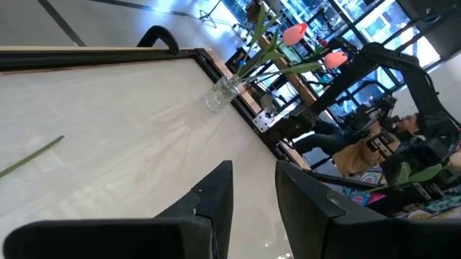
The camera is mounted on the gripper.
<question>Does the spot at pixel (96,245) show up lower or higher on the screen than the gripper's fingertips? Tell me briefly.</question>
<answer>In the photo, the spot at pixel (96,245) appears lower than the gripper's fingertips.</answer>
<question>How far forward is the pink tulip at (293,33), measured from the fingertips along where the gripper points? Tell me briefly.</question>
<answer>About 349 mm.</answer>
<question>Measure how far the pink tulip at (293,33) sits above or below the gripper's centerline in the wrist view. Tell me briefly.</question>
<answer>Move 79 mm up.</answer>
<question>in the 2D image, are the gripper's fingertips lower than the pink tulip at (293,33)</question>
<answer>Yes.</answer>
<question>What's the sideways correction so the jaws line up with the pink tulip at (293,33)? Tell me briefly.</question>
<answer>Around 95 mm right.</answer>
